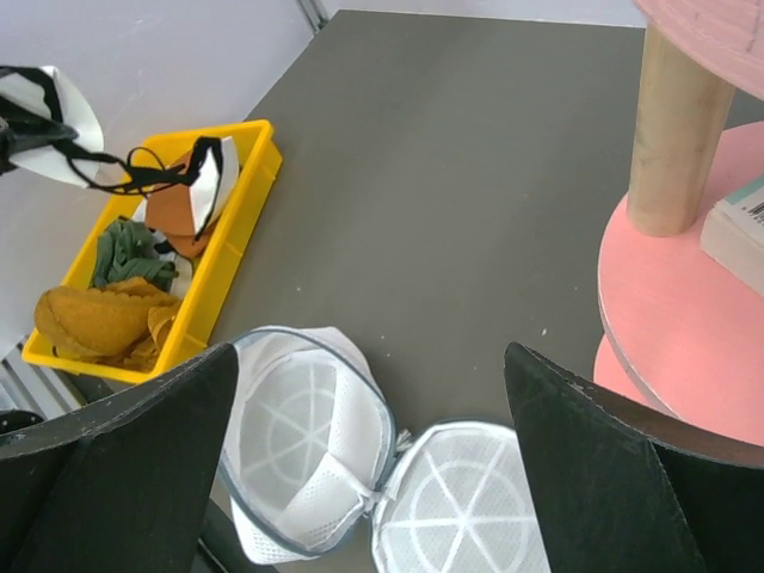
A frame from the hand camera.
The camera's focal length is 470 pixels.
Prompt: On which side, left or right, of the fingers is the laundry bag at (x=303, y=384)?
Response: For the laundry bag at (x=303, y=384), it's left.

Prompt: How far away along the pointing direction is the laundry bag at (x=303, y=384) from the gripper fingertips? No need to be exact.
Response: 137 mm or so.

